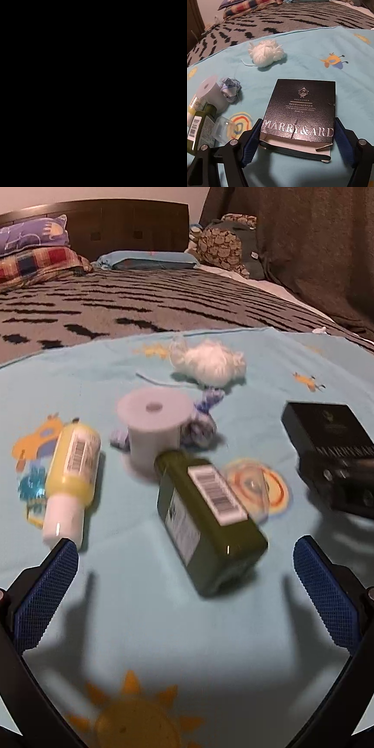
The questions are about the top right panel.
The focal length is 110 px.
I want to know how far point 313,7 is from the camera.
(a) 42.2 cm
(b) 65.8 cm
b
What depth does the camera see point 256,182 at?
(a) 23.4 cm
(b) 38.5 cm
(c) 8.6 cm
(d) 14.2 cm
c
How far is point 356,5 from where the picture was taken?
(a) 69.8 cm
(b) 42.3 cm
a
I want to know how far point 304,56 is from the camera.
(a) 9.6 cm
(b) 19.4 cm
b
